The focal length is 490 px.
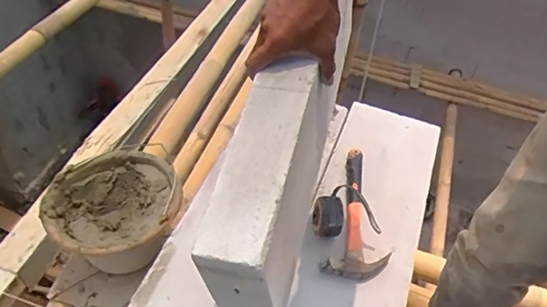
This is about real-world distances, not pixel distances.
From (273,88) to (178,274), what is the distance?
0.346 meters

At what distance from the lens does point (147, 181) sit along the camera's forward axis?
0.985 m

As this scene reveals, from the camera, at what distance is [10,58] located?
158.1cm

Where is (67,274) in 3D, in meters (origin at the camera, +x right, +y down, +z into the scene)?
(-0.418, 0.244, 0.984)

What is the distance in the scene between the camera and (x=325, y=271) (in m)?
0.780

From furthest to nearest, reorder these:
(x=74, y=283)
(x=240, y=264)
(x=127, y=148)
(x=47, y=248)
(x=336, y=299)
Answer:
(x=127, y=148)
(x=47, y=248)
(x=74, y=283)
(x=336, y=299)
(x=240, y=264)

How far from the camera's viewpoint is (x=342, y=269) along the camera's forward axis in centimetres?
78.5

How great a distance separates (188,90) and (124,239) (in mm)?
681

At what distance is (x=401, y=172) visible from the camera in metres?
0.966

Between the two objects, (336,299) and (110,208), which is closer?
(336,299)

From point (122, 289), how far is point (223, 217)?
59.1 centimetres

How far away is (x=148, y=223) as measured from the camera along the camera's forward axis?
0.900m

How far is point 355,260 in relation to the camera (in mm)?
797

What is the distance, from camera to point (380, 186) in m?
0.933

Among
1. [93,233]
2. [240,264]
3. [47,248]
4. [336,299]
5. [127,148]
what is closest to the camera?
[240,264]

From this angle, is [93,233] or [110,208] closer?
[93,233]

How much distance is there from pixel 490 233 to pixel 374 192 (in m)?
0.309

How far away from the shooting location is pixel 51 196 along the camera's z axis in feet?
3.008

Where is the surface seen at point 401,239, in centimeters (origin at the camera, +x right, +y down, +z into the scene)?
(22.1, 14.8, 84.2)

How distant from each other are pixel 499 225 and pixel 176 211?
0.560m

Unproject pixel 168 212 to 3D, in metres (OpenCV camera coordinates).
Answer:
(-0.198, 0.110, 0.913)

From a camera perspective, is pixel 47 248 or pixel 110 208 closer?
pixel 110 208

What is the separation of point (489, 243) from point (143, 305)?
0.493 meters
